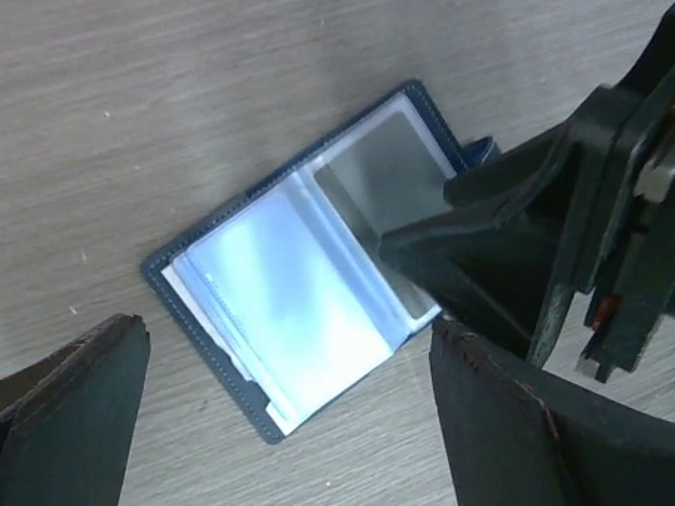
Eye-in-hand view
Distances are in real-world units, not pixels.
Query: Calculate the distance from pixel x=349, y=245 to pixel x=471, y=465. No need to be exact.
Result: It comes to 6 in.
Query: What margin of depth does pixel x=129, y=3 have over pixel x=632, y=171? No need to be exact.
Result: Roughly 4 in.
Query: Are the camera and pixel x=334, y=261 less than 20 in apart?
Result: Yes
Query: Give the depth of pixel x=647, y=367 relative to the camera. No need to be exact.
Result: It's about 13 in away.
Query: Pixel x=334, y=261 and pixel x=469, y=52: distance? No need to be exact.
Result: Close to 5 in.
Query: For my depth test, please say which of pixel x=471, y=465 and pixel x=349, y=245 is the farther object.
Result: It would be pixel x=349, y=245.
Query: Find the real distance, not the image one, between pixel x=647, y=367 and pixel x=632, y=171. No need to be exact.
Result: approx 9 in
